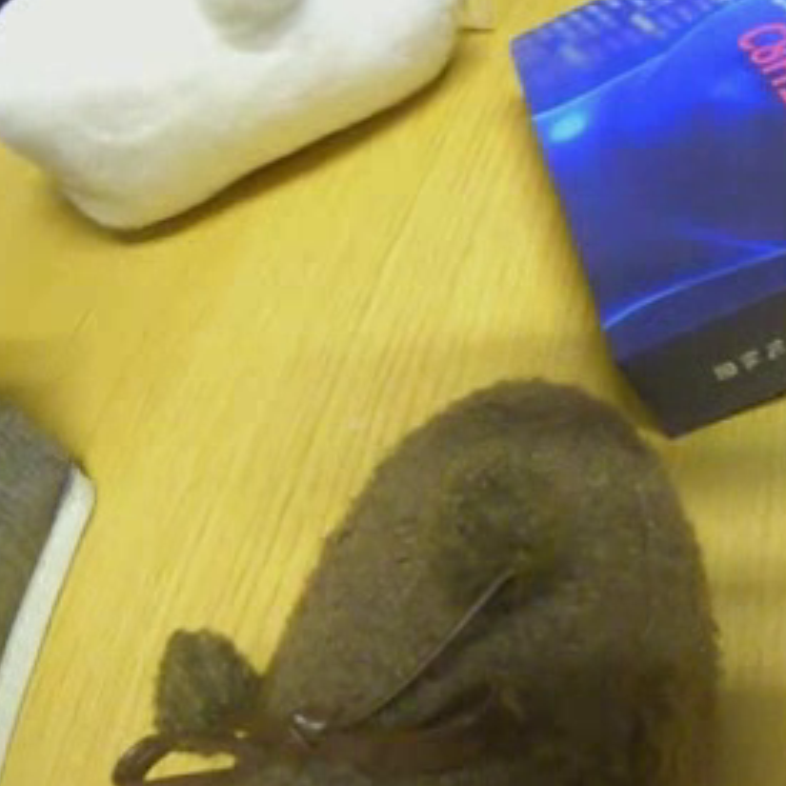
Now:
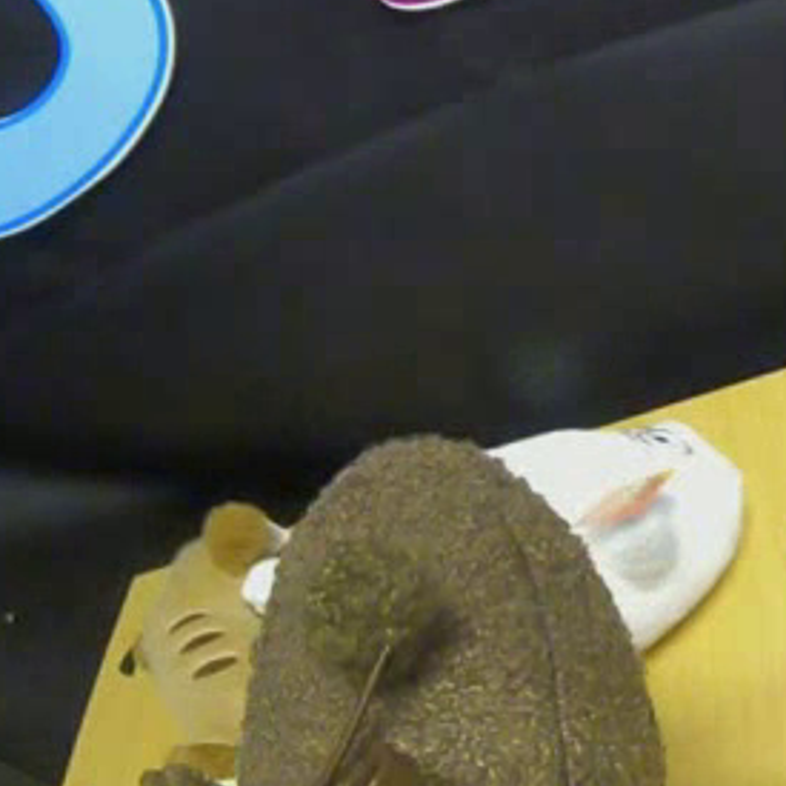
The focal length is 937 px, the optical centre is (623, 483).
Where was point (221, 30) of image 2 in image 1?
out of view
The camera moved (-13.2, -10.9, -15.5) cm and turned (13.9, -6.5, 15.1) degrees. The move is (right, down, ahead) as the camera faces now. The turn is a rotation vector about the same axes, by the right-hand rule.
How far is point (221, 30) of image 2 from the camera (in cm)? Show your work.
Same point in image 1: out of view, so can't triangulate
Depth by eye ≈ 47.7 cm
